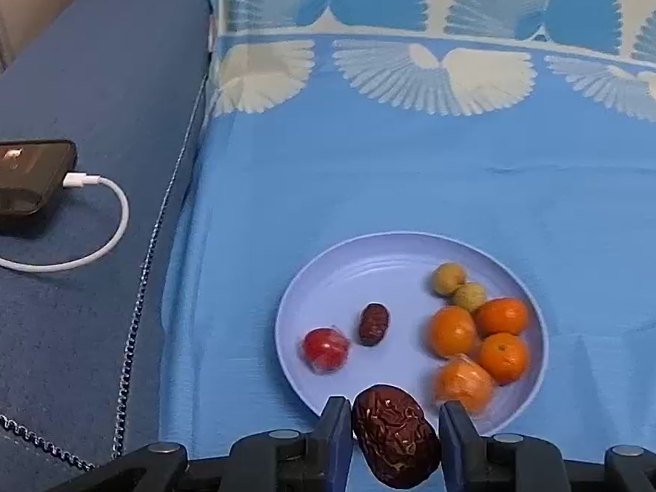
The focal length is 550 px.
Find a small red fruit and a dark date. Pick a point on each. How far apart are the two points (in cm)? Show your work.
Small red fruit: pixel (326, 350), depth ≈ 38.1 cm
Dark date: pixel (372, 324), depth ≈ 40.8 cm
Gap across the image ≈ 3.5 cm
Depth gap = 40.8 − 38.1 = 2.7 cm
Straight-line distance = √(gap across the image² + depth gap²) = √(3.5² + 2.7²) = 4.4 cm
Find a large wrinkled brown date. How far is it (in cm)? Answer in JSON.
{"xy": [397, 436], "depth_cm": 13.3}
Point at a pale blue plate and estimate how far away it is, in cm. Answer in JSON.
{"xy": [341, 280], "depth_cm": 44.7}
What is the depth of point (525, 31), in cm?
73.0
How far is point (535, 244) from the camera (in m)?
0.51
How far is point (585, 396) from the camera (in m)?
0.39
